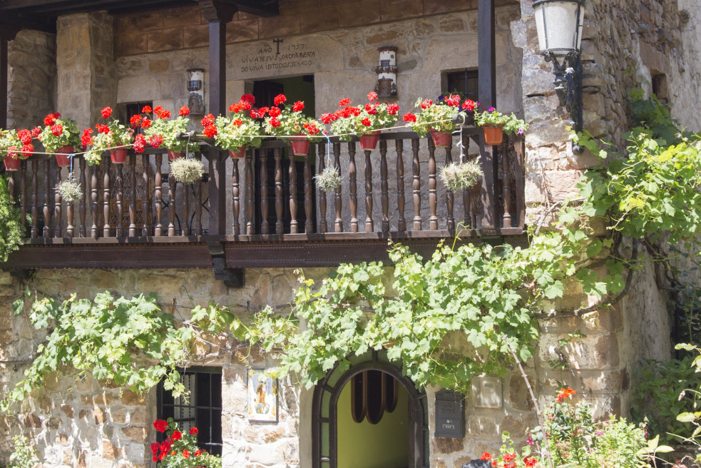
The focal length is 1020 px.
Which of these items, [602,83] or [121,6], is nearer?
[602,83]

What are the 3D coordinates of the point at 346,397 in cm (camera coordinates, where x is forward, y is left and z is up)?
(898, 4, -141)

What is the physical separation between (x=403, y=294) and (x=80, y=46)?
15.5 ft

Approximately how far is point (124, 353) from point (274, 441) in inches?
56.9

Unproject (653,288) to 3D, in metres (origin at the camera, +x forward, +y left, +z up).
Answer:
(8.86, -2.61, -0.46)

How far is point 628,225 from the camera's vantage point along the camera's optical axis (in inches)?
285

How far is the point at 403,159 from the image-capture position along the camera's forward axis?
7.81 metres

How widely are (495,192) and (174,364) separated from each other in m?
3.17

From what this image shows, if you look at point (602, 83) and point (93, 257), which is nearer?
point (602, 83)

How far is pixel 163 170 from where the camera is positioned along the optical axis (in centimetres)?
966

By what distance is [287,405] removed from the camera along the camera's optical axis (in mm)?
8429

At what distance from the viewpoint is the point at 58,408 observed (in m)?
9.31

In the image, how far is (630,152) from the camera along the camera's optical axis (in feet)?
23.9

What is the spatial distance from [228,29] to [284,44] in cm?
64

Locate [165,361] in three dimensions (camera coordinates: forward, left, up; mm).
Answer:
(8591, 1548, -1059)

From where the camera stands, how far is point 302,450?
27.7 ft

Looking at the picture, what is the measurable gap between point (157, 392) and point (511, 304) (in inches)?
145

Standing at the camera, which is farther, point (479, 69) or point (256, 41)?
point (256, 41)

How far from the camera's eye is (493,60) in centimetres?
726

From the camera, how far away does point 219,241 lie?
26.8 feet

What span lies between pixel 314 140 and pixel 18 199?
118 inches
